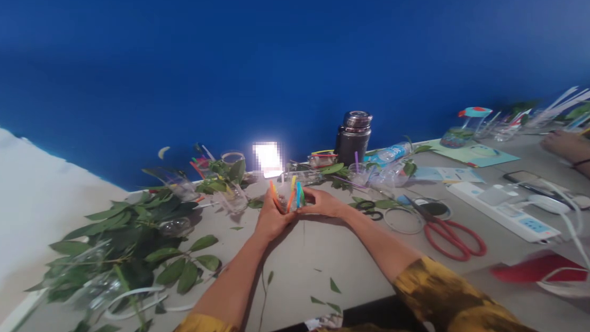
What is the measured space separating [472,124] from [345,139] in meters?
0.521

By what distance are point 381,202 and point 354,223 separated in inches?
6.01

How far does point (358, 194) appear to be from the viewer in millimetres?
495

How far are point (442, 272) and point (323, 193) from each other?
0.851 feet

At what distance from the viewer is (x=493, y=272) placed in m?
0.824

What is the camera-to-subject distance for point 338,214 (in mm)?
375

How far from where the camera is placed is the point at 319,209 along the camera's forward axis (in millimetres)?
391

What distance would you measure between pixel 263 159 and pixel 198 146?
19.3 cm

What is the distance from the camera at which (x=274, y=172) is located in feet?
1.865

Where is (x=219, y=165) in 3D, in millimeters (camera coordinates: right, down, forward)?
(-198, -3, 446)

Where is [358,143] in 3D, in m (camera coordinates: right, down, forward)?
(0.174, -0.083, 0.452)

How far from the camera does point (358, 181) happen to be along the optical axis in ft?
1.768

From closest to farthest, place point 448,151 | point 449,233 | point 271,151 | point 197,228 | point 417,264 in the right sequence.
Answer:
point 417,264, point 449,233, point 197,228, point 271,151, point 448,151

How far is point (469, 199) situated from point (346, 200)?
31.2cm

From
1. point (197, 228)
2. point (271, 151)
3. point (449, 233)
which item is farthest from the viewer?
point (271, 151)

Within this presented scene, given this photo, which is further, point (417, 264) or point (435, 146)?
point (435, 146)

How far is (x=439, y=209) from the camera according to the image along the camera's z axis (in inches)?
16.65

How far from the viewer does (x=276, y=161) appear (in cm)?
56.7

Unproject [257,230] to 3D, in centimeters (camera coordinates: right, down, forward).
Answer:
(-8.1, 18.5, 36.5)

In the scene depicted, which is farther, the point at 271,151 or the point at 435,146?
the point at 435,146

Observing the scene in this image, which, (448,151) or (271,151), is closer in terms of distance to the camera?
(271,151)

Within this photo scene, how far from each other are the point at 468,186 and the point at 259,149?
2.040ft

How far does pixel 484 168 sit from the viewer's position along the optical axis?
53.9 cm
